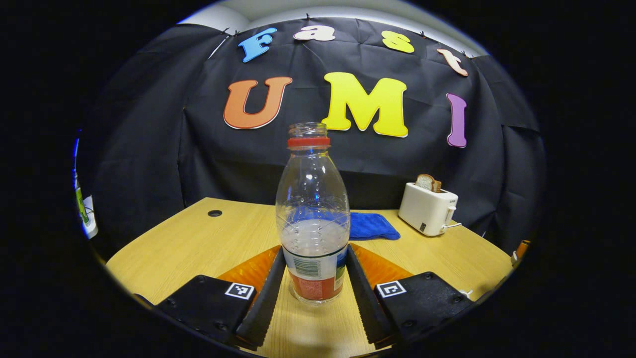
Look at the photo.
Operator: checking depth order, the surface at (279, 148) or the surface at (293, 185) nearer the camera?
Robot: The surface at (293, 185).
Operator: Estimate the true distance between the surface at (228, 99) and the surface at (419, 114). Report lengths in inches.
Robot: 33.0 in.
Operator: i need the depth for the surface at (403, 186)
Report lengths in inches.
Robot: 22.7 in.
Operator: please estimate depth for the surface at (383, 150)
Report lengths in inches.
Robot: 21.4 in.
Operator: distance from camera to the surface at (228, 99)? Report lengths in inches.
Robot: 21.6 in.
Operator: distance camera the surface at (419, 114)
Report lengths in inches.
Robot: 19.9 in.
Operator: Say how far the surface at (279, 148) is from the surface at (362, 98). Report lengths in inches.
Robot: 15.3 in.
